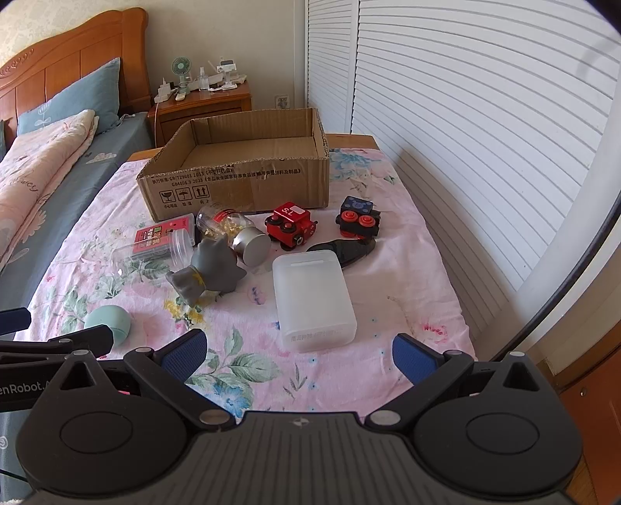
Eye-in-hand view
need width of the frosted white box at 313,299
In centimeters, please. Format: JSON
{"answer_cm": 6.2}
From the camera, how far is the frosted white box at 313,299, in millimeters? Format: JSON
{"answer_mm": 240}
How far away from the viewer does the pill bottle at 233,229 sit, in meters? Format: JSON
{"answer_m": 0.301}
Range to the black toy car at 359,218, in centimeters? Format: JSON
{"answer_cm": 33.5}
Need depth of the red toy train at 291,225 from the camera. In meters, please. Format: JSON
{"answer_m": 0.320}
